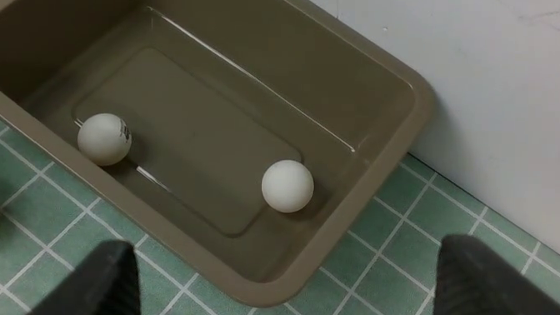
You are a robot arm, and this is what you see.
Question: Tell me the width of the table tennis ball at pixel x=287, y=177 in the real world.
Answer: 38 mm

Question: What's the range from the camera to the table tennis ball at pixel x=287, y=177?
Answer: 567 mm

